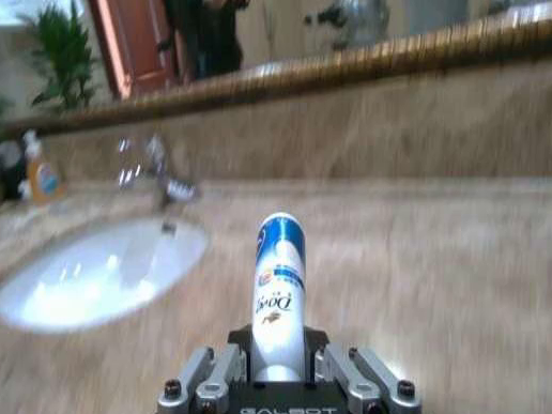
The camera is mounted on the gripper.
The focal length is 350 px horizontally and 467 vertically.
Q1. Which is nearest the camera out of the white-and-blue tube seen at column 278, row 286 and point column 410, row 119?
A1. white-and-blue tube seen at column 278, row 286

